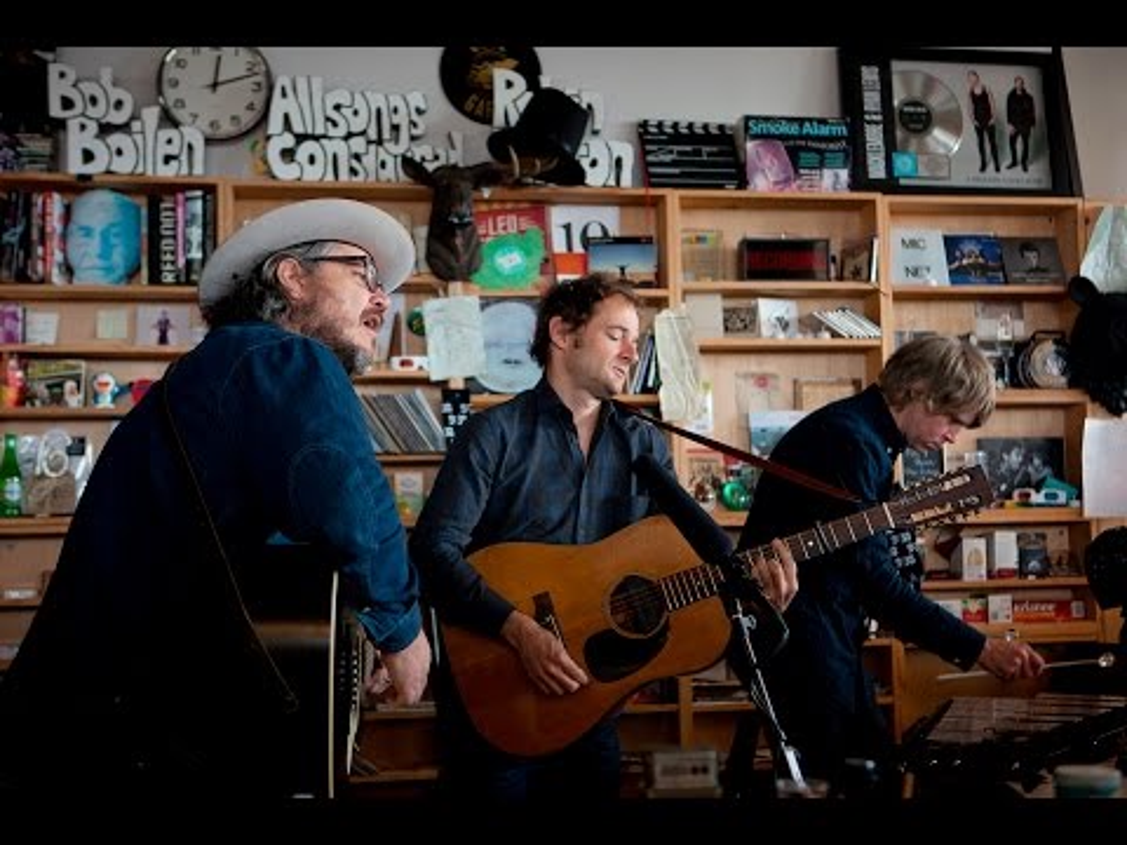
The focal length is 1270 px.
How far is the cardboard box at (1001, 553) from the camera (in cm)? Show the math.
Edge pixels: (1002, 529), (1004, 577)
Physical size: about 19.9 cm
Size in pixels = sqrt((1004 - 1002)^2 + (577 - 529)^2) = 48 px
Distance from the camera = focal length * physical size / size in pixels = 1270 * 19.9 / 48 = 526.5 cm
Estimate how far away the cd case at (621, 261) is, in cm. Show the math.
Edge pixels: (586, 261), (658, 261)
Physical size: about 28.8 cm
Size in pixels = 658 - 586 = 72 px
Distance from the camera = focal length * physical size / size in pixels = 1270 * 28.8 / 72 = 508.0 cm
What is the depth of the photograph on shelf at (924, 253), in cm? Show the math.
Edge pixels: (891, 257), (946, 257)
Physical size: about 23.3 cm
Size in pixels = 946 - 891 = 55 px
Distance from the camera = focal length * physical size / size in pixels = 1270 * 23.3 / 55 = 538.0 cm
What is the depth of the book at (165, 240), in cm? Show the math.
Edge pixels: (159, 195), (164, 284)
Physical size: about 33.9 cm
Size in pixels = sqrt((164 - 159)^2 + (284 - 195)^2) = 89 px
Distance from the camera = focal length * physical size / size in pixels = 1270 * 33.9 / 89 = 483.7 cm
